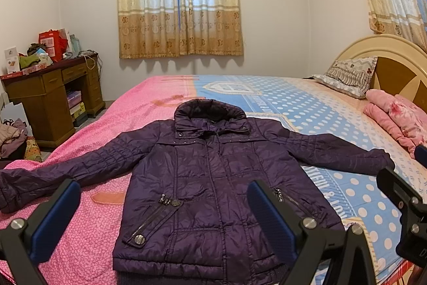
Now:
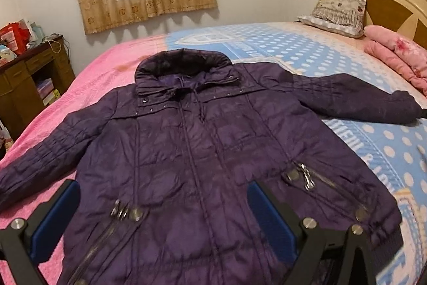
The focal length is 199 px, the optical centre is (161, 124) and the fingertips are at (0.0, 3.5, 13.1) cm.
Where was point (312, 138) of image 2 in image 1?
[289, 175]
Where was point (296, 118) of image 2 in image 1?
[281, 163]
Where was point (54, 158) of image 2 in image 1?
[115, 162]
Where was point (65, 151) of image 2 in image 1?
[124, 159]
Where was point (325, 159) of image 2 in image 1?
[294, 188]
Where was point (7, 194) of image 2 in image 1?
[74, 180]
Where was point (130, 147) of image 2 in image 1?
[172, 165]
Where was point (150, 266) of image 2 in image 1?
[185, 229]
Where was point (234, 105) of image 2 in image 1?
[242, 148]
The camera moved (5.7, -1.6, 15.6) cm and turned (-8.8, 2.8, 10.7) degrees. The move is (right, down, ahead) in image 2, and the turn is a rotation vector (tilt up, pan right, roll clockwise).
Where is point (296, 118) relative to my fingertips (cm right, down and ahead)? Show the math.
Same point in image 1: (281, 163)
Lens distortion: too large to triangulate
Depth by eye ≈ 25.4 cm
Right of the camera ≈ 20.6 cm
Down from the camera ≈ -0.8 cm
Offset = (right, down, depth) - fingertips = (20.6, -0.8, 25.4) - (0.0, 3.5, 13.1) = (20.6, -4.3, 12.3) cm
Would closing now pinch that exact spot? no
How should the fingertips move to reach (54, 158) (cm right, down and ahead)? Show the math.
Same point in image 1: (115, 162)
Lens distortion: too large to triangulate
Depth by eye ≈ 28.2 cm
Right of the camera ≈ -17.0 cm
Down from the camera ≈ 5.4 cm
Offset = (right, down, depth) - fingertips = (-17.0, 5.4, 28.2) - (0.0, 3.5, 13.1) = (-17.0, 1.9, 15.1) cm
Would closing now pinch that exact spot? no
